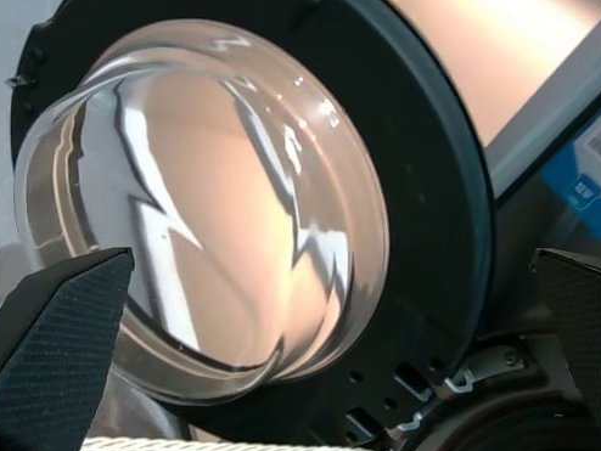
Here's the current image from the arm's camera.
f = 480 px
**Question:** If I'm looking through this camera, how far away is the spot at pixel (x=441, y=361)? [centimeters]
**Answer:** 33 centimeters

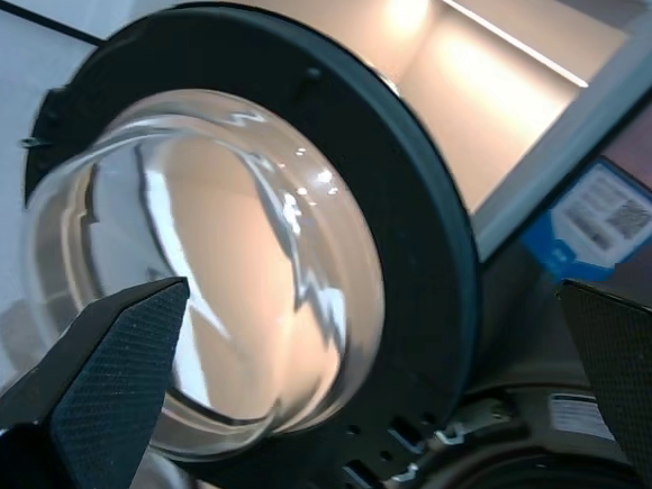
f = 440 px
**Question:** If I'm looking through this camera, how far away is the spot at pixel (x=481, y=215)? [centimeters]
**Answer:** 32 centimeters

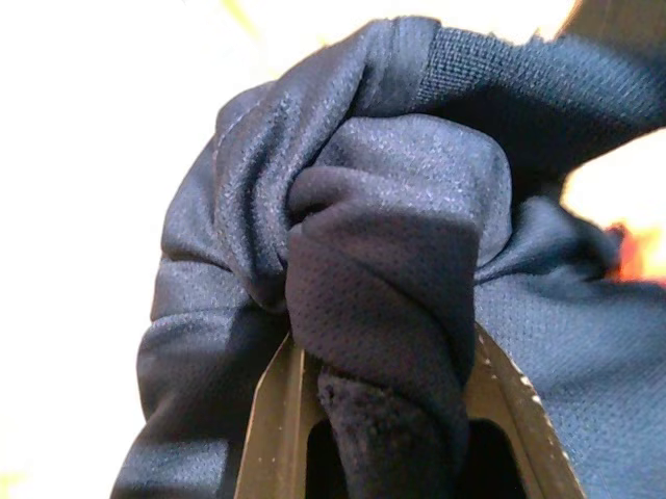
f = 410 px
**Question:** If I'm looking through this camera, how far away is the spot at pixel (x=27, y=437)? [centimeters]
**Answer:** 14 centimeters

